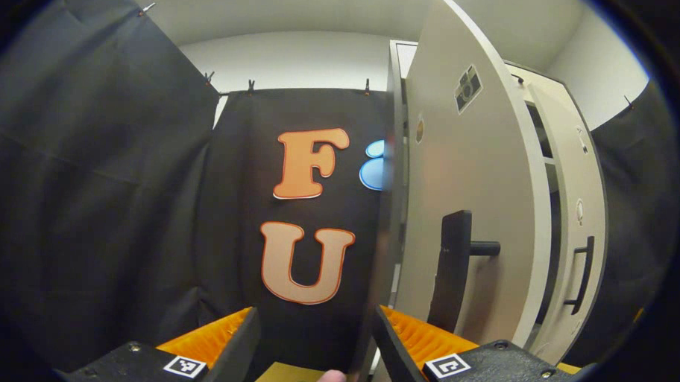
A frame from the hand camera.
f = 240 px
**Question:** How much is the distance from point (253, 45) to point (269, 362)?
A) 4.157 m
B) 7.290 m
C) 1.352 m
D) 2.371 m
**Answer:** D

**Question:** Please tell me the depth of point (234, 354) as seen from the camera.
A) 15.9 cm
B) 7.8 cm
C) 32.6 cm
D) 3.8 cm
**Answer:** B

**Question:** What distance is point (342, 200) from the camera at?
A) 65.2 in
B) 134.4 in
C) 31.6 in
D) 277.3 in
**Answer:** C

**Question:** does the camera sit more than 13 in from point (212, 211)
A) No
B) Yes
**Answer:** B

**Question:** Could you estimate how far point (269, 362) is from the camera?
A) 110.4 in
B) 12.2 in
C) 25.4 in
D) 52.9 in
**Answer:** C

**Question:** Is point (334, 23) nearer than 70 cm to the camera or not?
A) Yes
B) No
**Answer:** B

